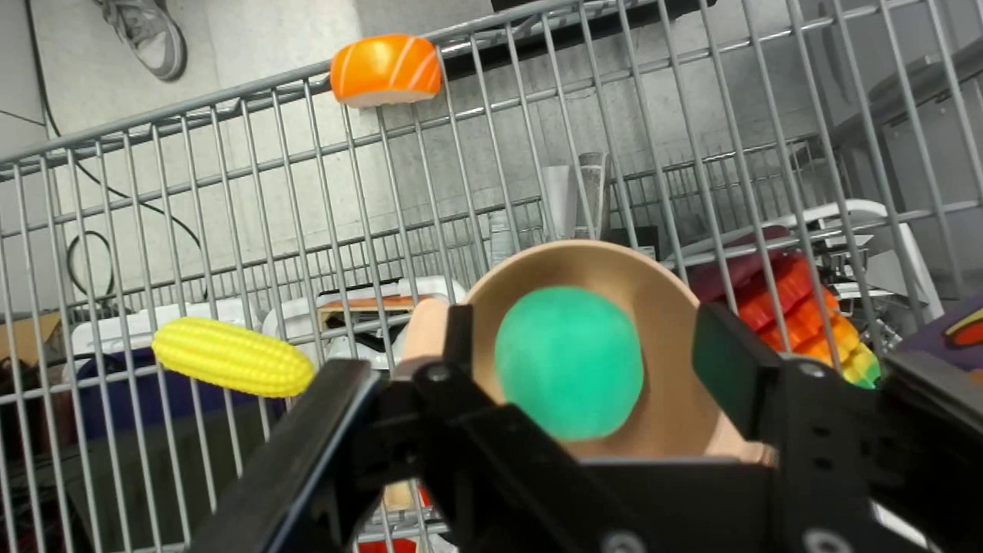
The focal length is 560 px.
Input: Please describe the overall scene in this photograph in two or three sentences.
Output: A dark gripper is positioned over a metal wire rack, with a tan bowl holding a rounded green object between its jaws. A yellow toy ear of corn and an orange and white piece of toy sushi also rest on the rack. Assorted items are visible below the wires, along with a pale floor and part of a shoe.
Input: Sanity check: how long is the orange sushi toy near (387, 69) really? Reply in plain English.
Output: Taking its longest dimension, the orange sushi toy near (387, 69) measures about 2.3 inches.
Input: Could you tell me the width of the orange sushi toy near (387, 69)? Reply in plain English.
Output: Edge to edge, the orange sushi toy near (387, 69) spans 1.3 inches.
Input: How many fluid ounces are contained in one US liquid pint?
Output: 16 fluid ounces
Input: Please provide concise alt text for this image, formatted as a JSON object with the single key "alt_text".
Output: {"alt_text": "View from above of a dark gripper around a tan bowl with a green object inside, over a wire rack that also holds toy food."}
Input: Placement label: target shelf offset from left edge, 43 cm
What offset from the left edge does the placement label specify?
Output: 43 cm
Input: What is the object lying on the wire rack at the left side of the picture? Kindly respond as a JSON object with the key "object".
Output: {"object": "yellow toy ear of corn"}
